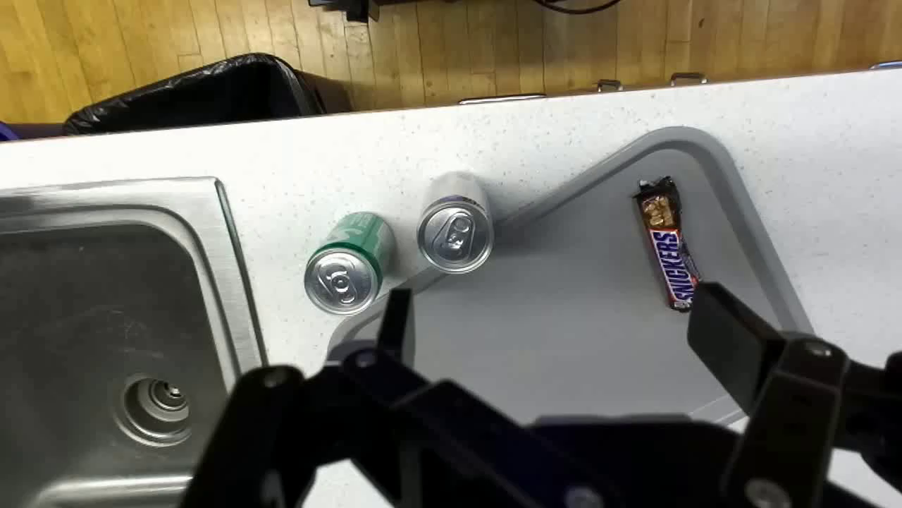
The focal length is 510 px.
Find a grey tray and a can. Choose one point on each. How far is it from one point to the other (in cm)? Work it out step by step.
Grey tray: pixel (550, 329), depth ≈ 50.1 cm
Can: pixel (352, 256), depth ≈ 37.1 cm
Gap across the image ≈ 18.1 cm
Depth gap = 50.1 − 37.1 = 13.0 cm
Total distance = √(gap across the image² + depth gap²) = √(18.1² + 13.0²) = 22.3 cm
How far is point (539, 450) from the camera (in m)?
0.077
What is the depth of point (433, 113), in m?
0.438
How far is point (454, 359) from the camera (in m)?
0.512
